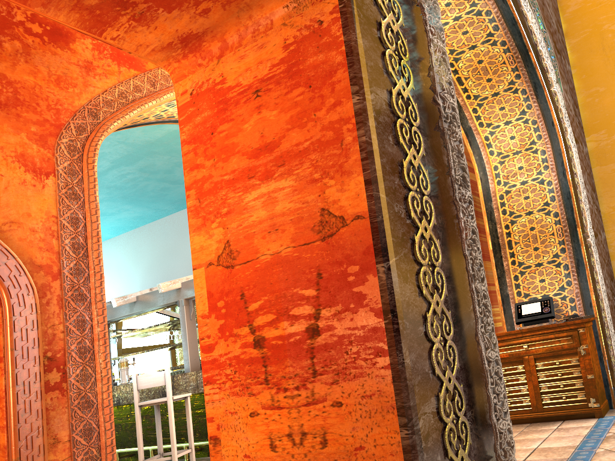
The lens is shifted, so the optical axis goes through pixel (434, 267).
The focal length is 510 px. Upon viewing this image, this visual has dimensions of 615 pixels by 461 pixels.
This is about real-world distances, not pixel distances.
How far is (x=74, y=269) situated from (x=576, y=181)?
17.3 ft

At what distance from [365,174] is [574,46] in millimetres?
7298

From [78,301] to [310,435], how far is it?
294 cm

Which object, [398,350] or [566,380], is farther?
[566,380]

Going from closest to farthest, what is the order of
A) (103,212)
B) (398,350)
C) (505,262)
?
(398,350) < (505,262) < (103,212)

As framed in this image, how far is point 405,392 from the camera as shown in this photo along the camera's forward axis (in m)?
1.95

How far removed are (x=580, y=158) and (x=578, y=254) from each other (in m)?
1.82

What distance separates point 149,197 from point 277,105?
318 inches

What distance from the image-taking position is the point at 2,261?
3.59m

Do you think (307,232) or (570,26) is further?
(570,26)

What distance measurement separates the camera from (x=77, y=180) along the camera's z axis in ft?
13.6

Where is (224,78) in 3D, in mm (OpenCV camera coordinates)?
(-1018, -916, 2481)

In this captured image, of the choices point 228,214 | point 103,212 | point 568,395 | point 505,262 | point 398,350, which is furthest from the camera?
point 103,212

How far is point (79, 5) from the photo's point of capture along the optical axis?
2.11 meters

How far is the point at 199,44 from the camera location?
97.8 inches

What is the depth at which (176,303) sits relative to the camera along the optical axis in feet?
25.9

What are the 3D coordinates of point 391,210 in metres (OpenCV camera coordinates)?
(-0.17, -0.23, 2.10)

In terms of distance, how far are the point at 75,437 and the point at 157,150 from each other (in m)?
4.83

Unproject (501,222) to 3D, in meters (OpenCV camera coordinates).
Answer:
(0.87, -0.55, 6.41)

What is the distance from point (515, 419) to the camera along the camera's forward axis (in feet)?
18.9

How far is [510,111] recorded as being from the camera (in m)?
6.09

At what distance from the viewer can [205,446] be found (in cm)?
735

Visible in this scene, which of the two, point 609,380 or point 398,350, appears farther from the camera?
point 609,380
